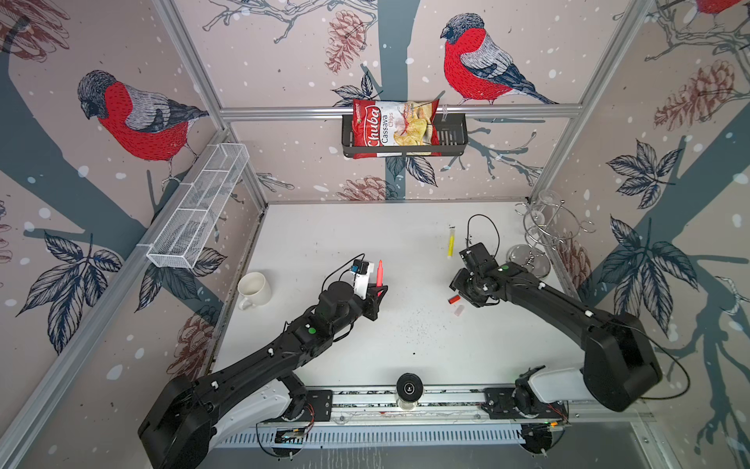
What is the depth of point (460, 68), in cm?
88.3
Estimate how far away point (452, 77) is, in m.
0.900
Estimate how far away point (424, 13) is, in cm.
77.4
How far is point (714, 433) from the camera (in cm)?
58.9
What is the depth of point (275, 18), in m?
0.769
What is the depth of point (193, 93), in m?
0.862
